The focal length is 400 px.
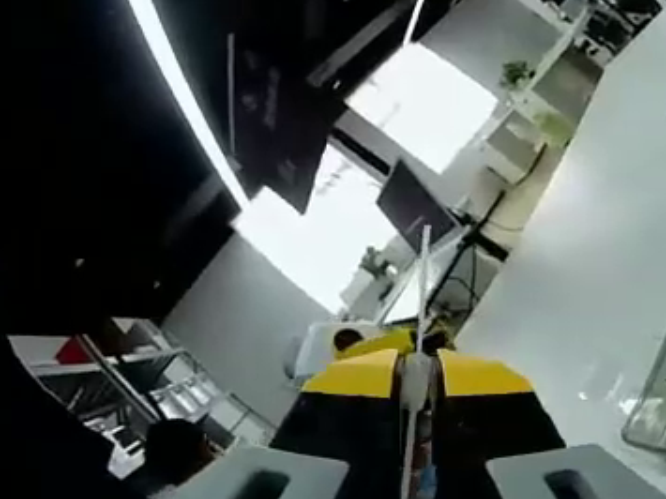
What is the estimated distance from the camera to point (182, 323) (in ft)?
15.488

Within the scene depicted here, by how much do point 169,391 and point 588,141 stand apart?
2742 millimetres

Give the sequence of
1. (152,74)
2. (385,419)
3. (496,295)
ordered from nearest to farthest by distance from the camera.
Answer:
(385,419), (496,295), (152,74)

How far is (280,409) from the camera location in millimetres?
4441

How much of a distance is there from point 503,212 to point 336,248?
2023 millimetres

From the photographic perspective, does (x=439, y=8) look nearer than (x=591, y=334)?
No

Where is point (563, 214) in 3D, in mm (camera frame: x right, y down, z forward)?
(451, -55, 683)

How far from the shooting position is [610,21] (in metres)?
2.890

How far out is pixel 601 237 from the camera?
48.3 cm

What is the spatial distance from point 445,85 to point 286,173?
465.6 centimetres

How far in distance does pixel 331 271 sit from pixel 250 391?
179.0 centimetres

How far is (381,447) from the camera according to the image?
0.070 meters

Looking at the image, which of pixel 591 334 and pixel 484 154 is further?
pixel 484 154

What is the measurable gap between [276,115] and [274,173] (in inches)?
11.75

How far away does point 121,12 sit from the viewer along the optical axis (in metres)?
1.885

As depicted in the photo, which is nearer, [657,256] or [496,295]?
[657,256]

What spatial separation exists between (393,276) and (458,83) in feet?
11.619

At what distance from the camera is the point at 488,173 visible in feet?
15.592

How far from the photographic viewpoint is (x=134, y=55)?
2266 mm

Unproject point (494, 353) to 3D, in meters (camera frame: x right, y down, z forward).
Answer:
(0.254, 0.180, 0.596)

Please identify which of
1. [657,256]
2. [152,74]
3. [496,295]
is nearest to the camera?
[657,256]

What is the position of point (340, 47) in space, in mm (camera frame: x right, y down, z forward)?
(32, -2368, 4253)

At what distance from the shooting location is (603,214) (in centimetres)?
51.4
